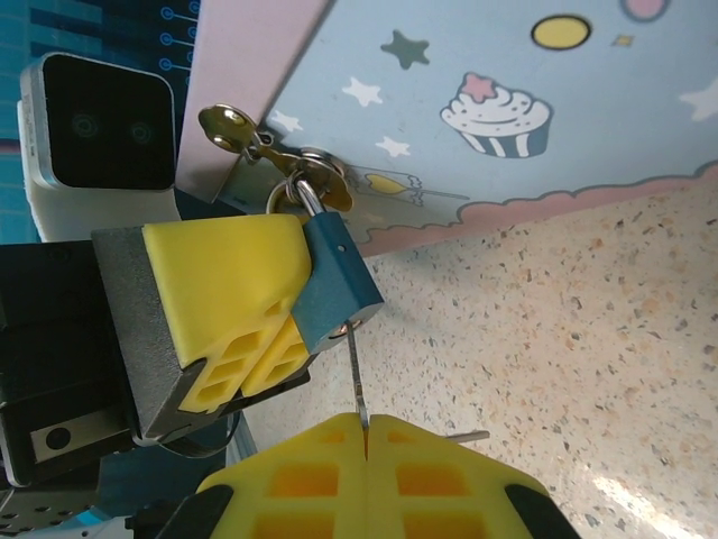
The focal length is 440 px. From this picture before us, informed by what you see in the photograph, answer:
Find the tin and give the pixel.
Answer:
(527, 69)

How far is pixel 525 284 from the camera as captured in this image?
0.158m

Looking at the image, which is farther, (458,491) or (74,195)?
(74,195)

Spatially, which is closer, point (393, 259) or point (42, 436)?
point (42, 436)

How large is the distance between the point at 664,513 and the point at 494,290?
8.6cm

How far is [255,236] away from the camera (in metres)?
0.098

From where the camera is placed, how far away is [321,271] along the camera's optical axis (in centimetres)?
9.7

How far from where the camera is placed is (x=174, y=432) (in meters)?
0.125

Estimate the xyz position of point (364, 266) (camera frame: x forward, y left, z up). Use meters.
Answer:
(0.096, -0.001, 0.002)

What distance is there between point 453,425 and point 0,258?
17.4 cm

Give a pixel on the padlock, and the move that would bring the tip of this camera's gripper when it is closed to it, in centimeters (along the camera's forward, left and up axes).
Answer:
(341,281), offset (0.1, 0.5, 3.3)

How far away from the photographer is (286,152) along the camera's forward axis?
0.375ft

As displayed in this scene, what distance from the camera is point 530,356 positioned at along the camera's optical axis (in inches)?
6.10

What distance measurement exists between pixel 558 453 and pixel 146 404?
126mm

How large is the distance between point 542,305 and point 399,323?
9.9 cm

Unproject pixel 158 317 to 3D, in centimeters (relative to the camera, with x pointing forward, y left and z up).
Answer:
(10.1, 4.7, -1.0)

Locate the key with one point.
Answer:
[357, 381]

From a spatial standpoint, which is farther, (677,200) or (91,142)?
(91,142)

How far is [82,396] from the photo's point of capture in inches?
5.16

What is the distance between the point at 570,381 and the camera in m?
0.139
